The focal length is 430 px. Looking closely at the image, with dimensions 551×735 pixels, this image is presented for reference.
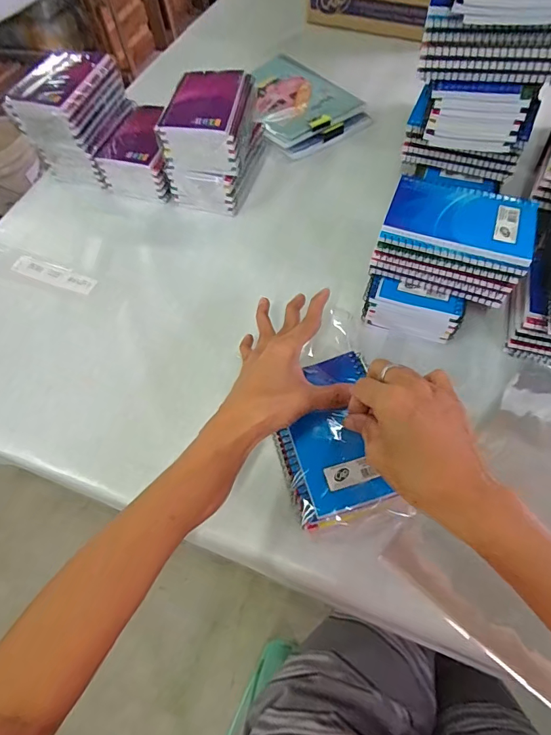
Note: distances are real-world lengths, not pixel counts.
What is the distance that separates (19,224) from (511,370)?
659mm

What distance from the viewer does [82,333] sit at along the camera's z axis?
0.50 m

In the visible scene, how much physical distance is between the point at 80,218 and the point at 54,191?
0.240 ft

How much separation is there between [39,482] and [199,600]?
633 millimetres

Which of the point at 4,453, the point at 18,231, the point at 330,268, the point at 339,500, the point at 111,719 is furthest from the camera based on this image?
the point at 111,719

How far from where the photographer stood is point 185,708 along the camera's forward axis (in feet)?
3.24

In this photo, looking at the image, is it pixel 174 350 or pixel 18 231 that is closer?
pixel 174 350

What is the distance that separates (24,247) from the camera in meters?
0.58

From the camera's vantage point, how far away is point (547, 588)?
227 mm

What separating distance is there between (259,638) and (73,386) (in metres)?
0.88

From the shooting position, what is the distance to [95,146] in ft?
1.95

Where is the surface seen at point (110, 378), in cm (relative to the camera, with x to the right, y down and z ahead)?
(-17.9, 1.2, 46.4)

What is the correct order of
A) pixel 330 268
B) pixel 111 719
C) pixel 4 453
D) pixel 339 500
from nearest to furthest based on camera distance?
pixel 339 500 < pixel 4 453 < pixel 330 268 < pixel 111 719

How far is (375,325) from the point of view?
47.2cm

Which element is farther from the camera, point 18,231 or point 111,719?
point 111,719

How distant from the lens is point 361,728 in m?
0.40

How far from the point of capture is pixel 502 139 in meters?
0.44

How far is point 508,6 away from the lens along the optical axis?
357mm

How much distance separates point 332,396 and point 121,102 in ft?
1.86

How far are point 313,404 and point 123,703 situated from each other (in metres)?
1.05

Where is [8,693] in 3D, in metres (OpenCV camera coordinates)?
(-0.154, 0.188, 0.247)

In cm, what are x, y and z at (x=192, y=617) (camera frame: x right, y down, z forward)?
(-20.8, 62.8, 107.4)
